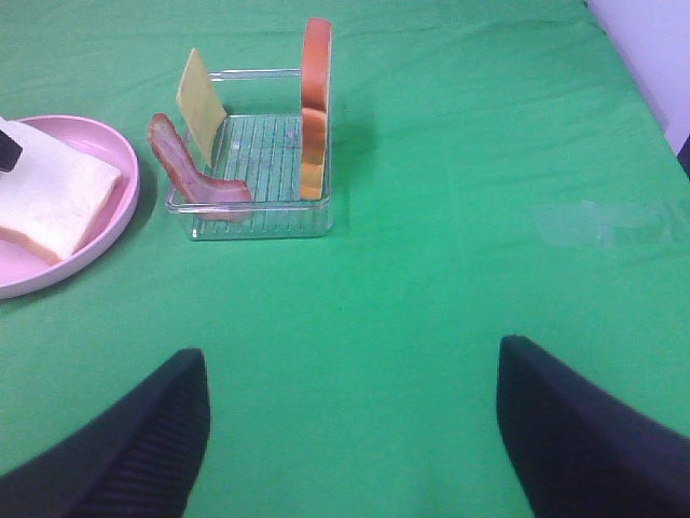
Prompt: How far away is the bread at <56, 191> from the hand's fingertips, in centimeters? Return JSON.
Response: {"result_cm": 43.4}

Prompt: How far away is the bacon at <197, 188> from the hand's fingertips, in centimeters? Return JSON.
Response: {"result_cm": 39.1}

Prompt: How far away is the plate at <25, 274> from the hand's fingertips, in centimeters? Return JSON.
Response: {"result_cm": 40.8}

